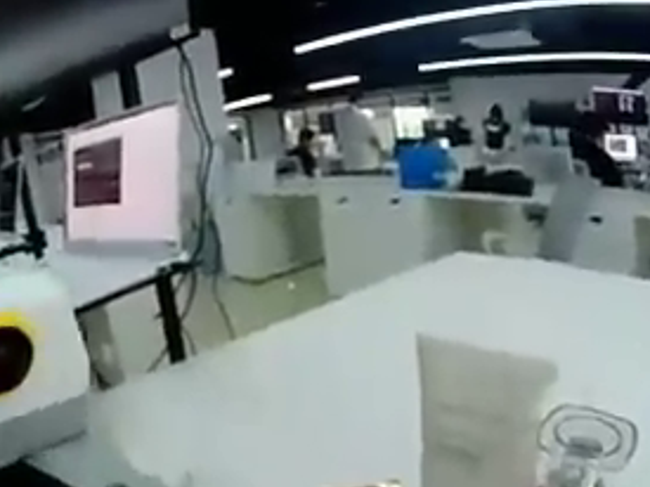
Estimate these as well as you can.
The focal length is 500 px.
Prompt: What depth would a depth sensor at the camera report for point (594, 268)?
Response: 6.8 ft

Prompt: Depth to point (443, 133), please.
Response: 18.1 ft

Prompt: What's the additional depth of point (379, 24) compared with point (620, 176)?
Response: 3.3 ft

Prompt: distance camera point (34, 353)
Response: 0.4 ft

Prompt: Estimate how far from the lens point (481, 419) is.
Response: 0.6 ft

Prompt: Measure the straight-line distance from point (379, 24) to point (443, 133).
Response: 4.5 ft

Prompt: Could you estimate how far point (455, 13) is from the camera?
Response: 15.5 ft

